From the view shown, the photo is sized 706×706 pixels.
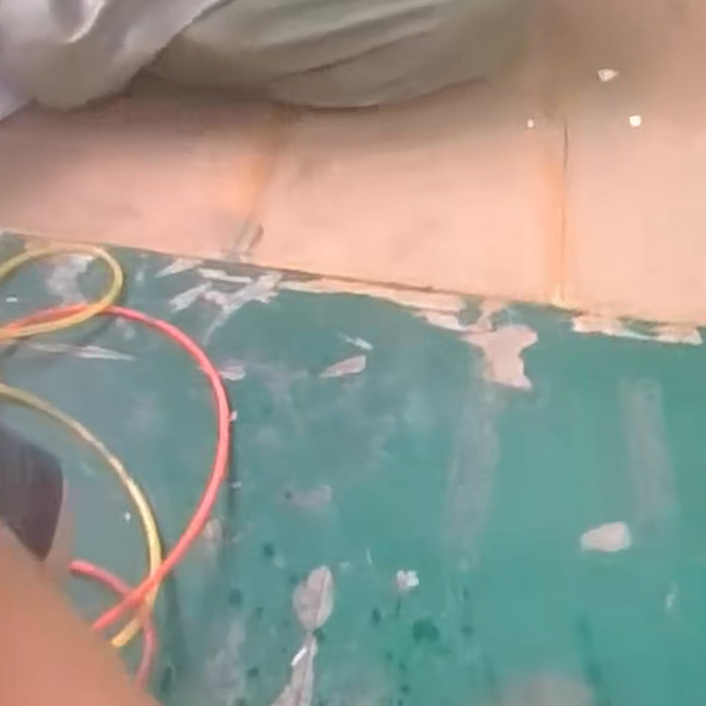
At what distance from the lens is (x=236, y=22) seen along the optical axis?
121.8 cm

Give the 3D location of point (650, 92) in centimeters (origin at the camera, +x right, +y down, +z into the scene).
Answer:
(48.0, -42.0, 143.6)

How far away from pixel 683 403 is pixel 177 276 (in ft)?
2.042

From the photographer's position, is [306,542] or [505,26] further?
[505,26]

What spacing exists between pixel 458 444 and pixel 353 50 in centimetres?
63.9

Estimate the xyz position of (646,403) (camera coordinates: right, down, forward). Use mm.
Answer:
(327, 56, 996)

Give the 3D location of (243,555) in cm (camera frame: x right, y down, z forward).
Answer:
(-10.6, 19.7, 87.3)

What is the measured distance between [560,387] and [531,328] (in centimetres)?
9.5

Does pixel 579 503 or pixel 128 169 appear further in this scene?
pixel 128 169

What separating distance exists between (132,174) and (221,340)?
1.074 ft

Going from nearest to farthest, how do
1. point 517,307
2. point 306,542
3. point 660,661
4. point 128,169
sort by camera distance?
1. point 660,661
2. point 306,542
3. point 517,307
4. point 128,169

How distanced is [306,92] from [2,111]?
44.8 cm

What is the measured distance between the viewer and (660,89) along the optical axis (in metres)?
1.454

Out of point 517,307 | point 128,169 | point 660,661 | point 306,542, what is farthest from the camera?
point 128,169

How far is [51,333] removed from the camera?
1.043m

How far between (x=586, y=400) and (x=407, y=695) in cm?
39.3

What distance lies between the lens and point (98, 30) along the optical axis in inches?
48.00

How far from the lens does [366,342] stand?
105.5 centimetres

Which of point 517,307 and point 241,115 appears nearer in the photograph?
point 517,307

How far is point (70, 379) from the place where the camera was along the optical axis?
39.23 inches

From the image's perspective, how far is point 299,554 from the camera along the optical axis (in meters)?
0.872

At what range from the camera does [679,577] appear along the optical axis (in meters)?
0.840

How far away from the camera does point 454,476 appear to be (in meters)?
0.930
